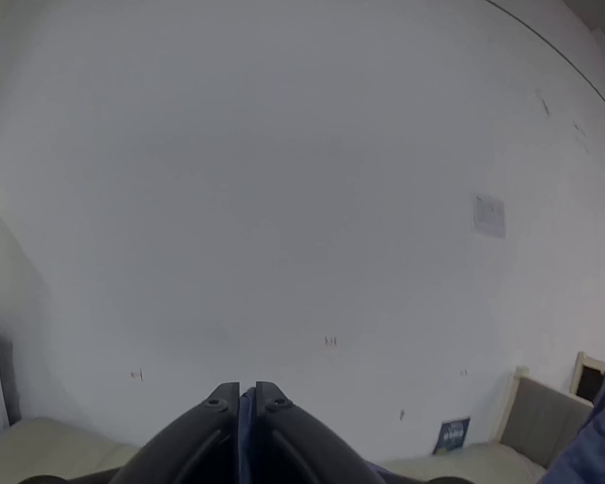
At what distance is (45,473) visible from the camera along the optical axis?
36.9 centimetres

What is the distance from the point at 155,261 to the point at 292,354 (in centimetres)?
53.8

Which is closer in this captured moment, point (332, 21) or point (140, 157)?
point (140, 157)

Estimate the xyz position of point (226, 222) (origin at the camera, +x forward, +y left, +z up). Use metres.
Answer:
(0.863, 0.238, 0.063)

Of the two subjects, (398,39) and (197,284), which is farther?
(398,39)

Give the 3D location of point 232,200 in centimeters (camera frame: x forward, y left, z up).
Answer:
(87.2, 21.9, 13.3)

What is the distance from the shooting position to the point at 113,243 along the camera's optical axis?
0.801 meters

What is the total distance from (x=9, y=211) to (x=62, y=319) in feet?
1.831

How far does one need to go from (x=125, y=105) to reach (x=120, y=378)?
1.028 m

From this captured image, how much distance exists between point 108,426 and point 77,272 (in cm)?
61.1

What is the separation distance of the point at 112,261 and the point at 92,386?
19.28 inches

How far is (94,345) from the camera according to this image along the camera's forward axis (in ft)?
2.474

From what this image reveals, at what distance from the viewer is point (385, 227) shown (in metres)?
0.936

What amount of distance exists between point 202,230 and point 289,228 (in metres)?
0.275

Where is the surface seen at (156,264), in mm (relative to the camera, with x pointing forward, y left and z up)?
(817, 468, -70)

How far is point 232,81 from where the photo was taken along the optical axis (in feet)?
3.000

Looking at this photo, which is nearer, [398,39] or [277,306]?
[277,306]

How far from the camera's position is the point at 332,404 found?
85.3 centimetres

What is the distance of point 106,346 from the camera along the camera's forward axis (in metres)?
0.762

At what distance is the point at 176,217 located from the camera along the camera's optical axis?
0.841 metres

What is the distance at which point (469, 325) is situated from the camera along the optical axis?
3.141 ft
